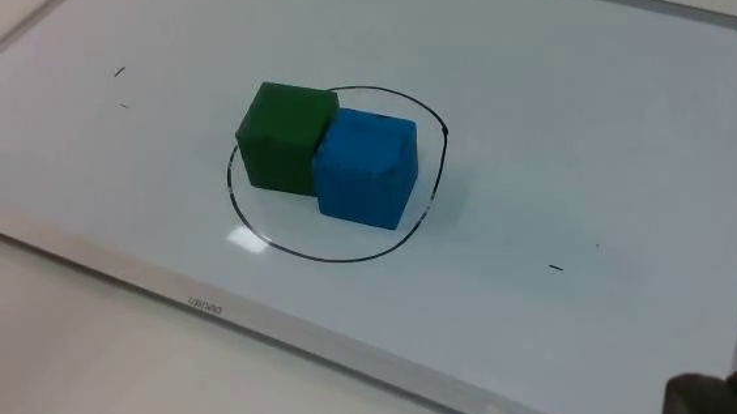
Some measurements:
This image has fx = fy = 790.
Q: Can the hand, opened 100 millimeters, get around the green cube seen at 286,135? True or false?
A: True
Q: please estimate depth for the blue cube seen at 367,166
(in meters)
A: 0.455
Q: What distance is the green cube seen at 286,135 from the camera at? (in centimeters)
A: 47.3
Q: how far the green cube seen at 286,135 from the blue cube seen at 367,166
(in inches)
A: 2.2
